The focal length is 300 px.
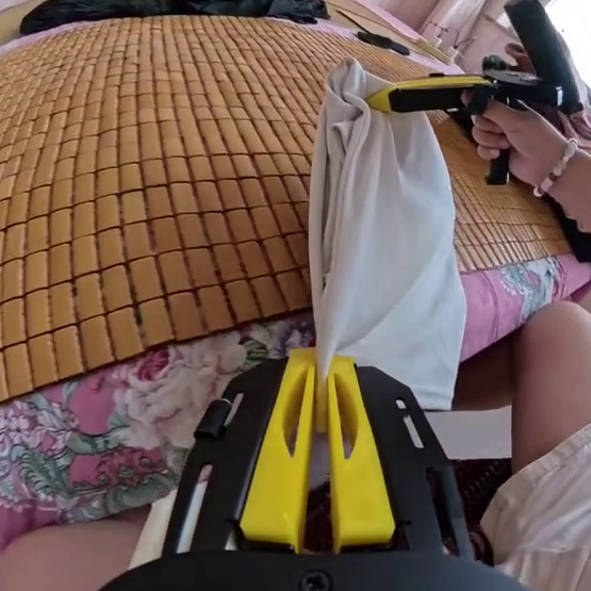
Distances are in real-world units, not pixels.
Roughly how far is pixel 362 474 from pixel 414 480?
0.014 m

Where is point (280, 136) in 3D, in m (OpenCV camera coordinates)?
(-0.026, -0.236, 0.420)

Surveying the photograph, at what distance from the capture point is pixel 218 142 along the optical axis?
377 mm

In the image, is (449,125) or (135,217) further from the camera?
(449,125)

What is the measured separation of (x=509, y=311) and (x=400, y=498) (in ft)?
1.703

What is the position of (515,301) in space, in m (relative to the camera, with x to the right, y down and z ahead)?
(0.396, -0.003, 0.453)

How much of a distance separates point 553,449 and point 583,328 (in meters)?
0.270

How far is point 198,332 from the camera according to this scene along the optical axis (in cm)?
25.4

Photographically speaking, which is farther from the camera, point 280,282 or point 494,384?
point 494,384

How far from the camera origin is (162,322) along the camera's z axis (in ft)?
0.815

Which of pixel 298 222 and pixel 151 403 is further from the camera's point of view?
pixel 298 222

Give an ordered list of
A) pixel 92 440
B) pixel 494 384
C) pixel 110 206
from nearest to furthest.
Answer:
pixel 92 440
pixel 110 206
pixel 494 384

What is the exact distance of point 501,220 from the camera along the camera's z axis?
0.543 metres

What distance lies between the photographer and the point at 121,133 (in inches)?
13.49

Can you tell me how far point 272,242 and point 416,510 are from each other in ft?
0.968

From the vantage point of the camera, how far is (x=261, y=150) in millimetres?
390

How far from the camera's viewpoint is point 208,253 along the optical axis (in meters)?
0.294

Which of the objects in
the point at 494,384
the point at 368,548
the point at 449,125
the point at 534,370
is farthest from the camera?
the point at 449,125

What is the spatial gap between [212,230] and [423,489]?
30.0 centimetres

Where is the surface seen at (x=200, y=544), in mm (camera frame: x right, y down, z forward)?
(-23, 53, 49)

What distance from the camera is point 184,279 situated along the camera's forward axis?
27.4 cm

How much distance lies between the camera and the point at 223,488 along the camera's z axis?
62mm

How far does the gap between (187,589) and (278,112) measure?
0.557 meters
